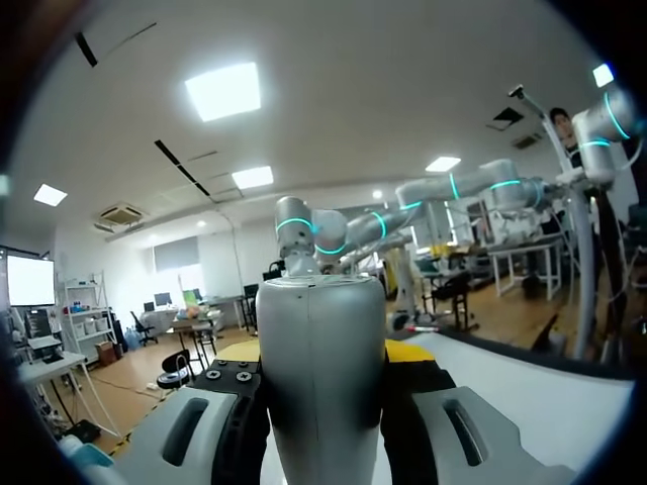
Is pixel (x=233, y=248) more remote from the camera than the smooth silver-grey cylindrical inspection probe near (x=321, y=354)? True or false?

true

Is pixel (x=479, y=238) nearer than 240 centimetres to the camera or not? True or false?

false

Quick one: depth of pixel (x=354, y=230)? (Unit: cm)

70 centimetres

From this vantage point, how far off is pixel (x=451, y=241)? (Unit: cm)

464 centimetres

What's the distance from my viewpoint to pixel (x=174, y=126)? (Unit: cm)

141 centimetres

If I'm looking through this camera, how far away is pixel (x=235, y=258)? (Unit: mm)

4514 millimetres

